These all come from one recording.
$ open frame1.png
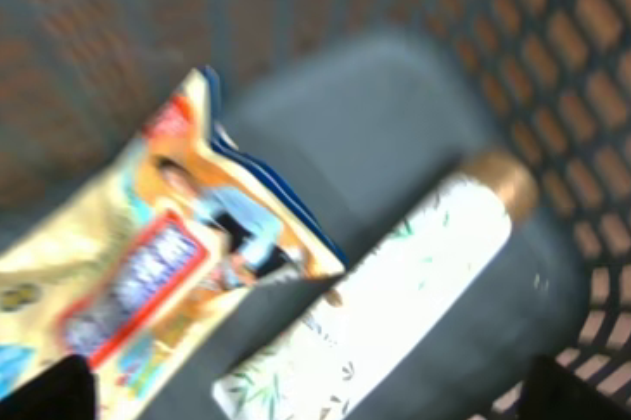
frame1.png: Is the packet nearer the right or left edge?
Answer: left
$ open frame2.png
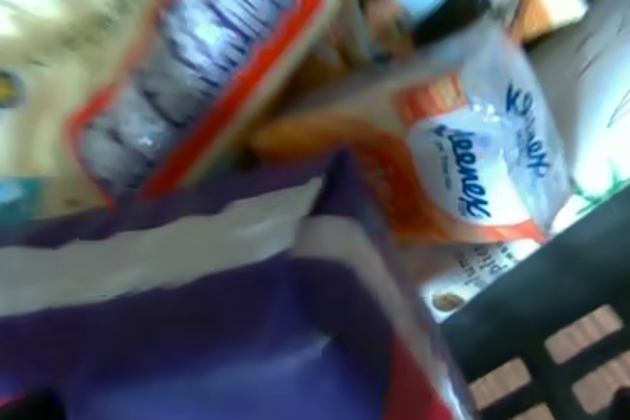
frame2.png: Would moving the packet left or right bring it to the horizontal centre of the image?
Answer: left
